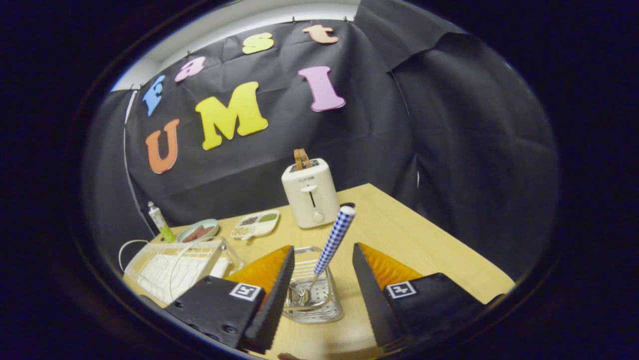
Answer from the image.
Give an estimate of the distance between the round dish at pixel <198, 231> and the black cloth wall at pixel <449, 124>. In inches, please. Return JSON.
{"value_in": 44.0}
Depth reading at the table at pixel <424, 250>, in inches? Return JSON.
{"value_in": 8.7}
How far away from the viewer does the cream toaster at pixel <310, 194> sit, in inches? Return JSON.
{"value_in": 15.0}
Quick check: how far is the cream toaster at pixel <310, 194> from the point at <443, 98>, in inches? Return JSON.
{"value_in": 26.6}
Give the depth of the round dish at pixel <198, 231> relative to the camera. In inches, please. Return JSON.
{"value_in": 17.9}
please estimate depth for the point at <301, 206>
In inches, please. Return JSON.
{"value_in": 15.3}
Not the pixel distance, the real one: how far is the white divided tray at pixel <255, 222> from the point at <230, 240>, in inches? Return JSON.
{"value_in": 4.7}
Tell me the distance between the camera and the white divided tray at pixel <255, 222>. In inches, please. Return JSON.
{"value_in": 19.7}
